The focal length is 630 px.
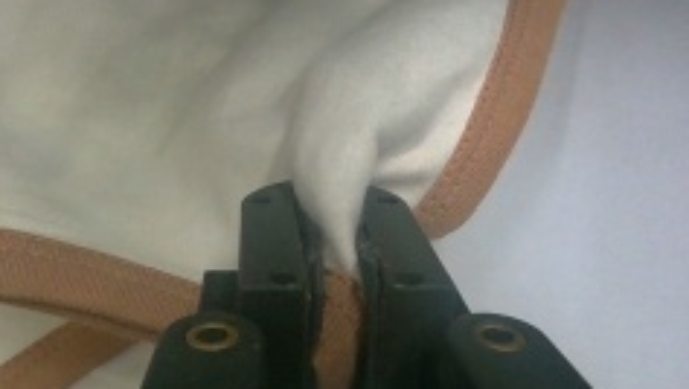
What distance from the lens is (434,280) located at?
0.264 feet

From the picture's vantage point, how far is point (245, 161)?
0.412 ft

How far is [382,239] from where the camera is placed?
9.0 cm

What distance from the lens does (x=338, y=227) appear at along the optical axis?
95 mm

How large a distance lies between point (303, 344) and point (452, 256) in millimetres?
68

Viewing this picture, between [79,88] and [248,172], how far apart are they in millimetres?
62

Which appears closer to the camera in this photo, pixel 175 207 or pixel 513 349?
pixel 513 349

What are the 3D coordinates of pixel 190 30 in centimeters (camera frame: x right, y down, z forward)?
(-4.0, -4.2, 16.1)

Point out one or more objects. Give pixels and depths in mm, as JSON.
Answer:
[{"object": "cloth", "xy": [79, 56], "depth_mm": 158}]

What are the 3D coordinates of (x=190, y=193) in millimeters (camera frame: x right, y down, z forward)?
(-33, 0, 131)

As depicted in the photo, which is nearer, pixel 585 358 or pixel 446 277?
pixel 446 277

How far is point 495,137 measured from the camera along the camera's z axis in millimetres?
118

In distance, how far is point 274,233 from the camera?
0.293ft

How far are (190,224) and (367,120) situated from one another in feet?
0.145

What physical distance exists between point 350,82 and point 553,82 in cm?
6.7

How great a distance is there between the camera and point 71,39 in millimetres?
159

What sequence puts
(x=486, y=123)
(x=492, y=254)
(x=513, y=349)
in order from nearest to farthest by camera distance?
1. (x=513, y=349)
2. (x=486, y=123)
3. (x=492, y=254)

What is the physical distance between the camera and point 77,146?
5.72 inches
